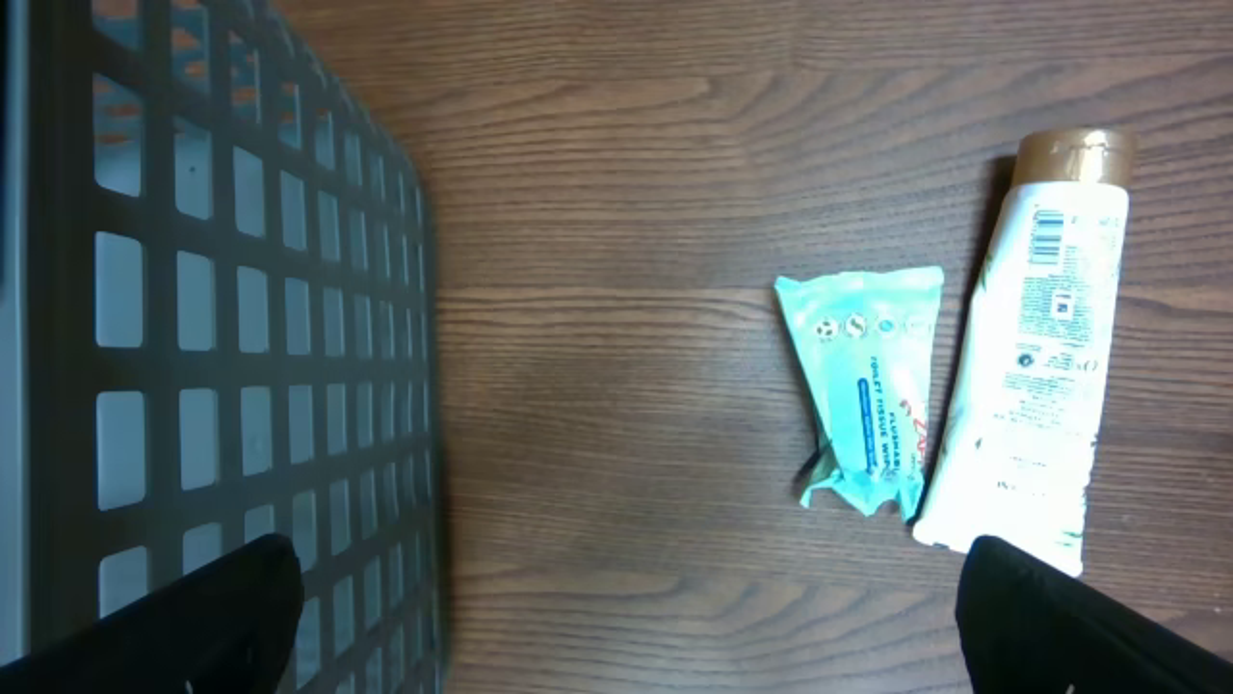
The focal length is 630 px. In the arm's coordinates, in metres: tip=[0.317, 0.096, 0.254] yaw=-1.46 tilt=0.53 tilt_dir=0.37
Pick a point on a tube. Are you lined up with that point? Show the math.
Tube: at (1008, 492)
Spot straight below the gripper: (685, 436)
Error right in the image ≈ 0.159 m
Error up in the image ≈ -0.023 m
Image right, in the arm's axes = (cos(yaw), sin(yaw)) = (cos(-1.46), sin(-1.46)) = (0.111, -0.994)
Image up, in the arm's axes = (-sin(yaw), cos(yaw)) = (0.994, 0.111)
Move = error right × image right + error up × image up = 0.159 × (0.111, -0.994) + (-0.023) × (0.994, 0.111) = (-0.005, -0.161) m
New position = tip + move = (0.317, 0.096) + (-0.005, -0.161) = (0.312, -0.065) m
Distance to move = √((-0.005)² + (-0.161)²) = 0.161 m
Lined up (within 0.02 m)? 0.161 ≥ 0.02, so no
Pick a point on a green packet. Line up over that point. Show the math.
Green packet: at (858, 315)
Spot straight below the gripper: (685, 436)
Error right in the image ≈ 0.088 m
Error up in the image ≈ 0.065 m
Image right, in the arm's axes = (cos(yaw), sin(yaw)) = (cos(-1.46), sin(-1.46)) = (0.111, -0.994)
Image up, in the arm's axes = (-sin(yaw), cos(yaw)) = (0.994, 0.111)
Move = error right × image right + error up × image up = 0.088 × (0.111, -0.994) + 0.065 × (0.994, 0.111) = (0.074, -0.080) m
New position = tip + move = (0.317, 0.096) + (0.074, -0.080) = (0.391, 0.016) m
Distance to move = √(0.074² + (-0.080)²) = 0.109 m
Lined up before moving (within 0.02 m)? 0.109 ≥ 0.02, so no
